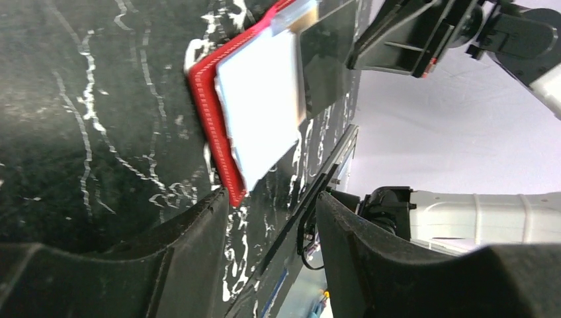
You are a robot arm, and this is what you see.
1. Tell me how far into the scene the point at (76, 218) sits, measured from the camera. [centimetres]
10.2 centimetres from the camera.
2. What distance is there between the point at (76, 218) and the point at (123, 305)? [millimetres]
They're about 63 millimetres apart.
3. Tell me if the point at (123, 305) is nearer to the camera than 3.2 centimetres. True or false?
false
